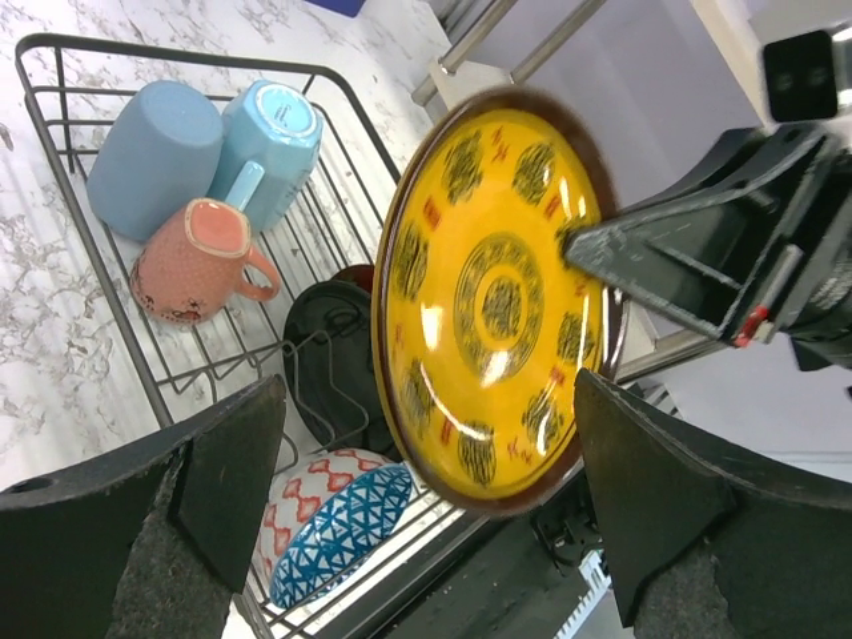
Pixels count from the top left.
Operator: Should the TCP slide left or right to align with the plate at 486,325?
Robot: Right
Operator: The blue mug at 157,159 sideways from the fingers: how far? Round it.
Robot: 18 centimetres to the left
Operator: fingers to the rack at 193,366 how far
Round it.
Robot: About 32 centimetres
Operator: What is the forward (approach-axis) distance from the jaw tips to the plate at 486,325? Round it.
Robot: About 4 centimetres
